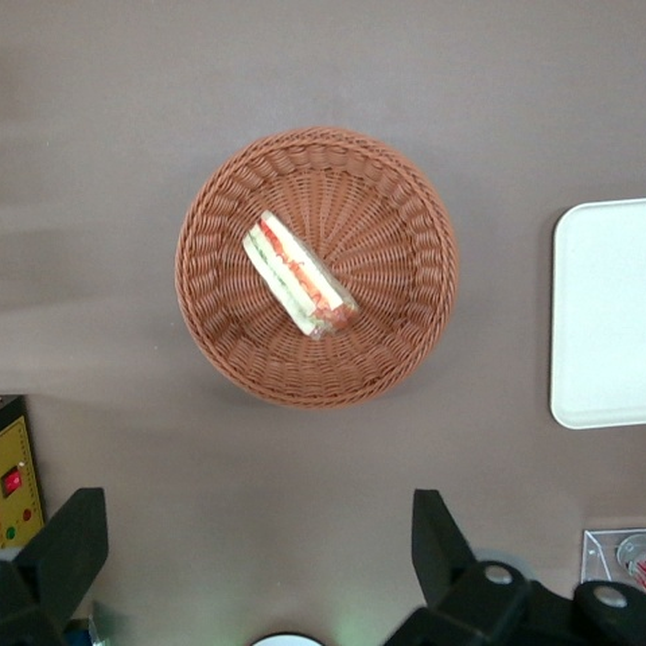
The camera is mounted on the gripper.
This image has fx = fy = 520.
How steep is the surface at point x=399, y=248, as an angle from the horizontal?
2°
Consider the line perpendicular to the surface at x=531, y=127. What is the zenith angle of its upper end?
0°
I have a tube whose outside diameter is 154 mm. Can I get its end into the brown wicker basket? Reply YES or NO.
YES
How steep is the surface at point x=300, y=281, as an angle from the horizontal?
36°
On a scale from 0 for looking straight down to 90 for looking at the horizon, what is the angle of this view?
13°
